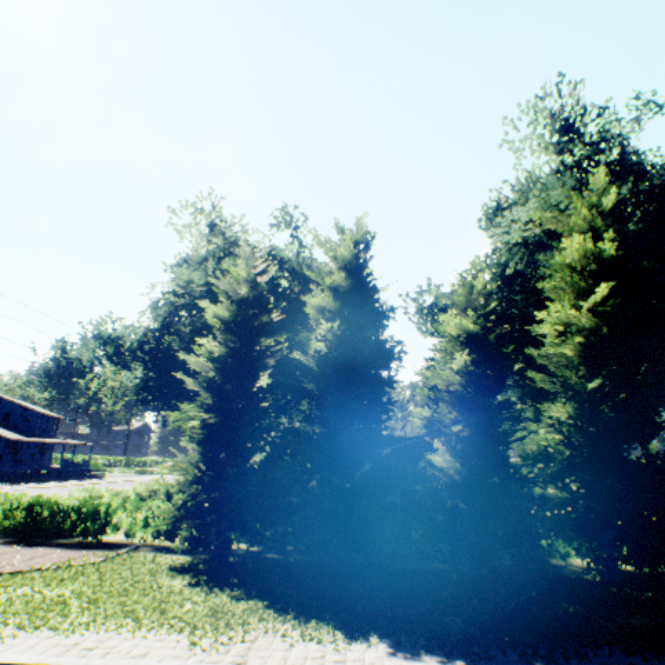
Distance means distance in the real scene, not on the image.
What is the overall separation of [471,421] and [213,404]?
9.50 meters

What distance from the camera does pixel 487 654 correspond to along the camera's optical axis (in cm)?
857

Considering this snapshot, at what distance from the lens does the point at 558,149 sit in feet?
85.6

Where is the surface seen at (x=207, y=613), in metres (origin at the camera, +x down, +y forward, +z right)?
(7.01, 10.63, -3.06)

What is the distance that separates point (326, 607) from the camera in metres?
11.3

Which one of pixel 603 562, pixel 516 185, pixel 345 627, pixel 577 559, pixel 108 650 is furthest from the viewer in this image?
pixel 516 185

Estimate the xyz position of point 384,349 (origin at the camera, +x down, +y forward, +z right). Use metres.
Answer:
(0.80, 17.90, 2.19)

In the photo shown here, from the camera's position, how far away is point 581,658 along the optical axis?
27.2 ft

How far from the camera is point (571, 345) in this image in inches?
638

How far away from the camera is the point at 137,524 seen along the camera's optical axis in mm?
19746

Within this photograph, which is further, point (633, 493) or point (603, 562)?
point (603, 562)

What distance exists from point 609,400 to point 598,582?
680cm

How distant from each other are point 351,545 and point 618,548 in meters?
9.71

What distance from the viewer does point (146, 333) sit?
33940mm

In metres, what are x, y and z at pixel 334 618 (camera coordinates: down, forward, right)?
(7.18, 10.39, 0.07)

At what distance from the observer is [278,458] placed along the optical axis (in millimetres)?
16186

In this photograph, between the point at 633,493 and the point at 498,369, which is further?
the point at 498,369

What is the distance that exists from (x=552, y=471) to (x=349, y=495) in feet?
26.8

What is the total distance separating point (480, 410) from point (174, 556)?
13.1 metres

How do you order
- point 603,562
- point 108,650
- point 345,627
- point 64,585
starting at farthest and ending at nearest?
point 603,562 → point 64,585 → point 345,627 → point 108,650

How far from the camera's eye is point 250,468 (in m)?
17.1

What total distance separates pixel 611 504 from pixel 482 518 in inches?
170

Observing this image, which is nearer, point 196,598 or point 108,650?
point 108,650
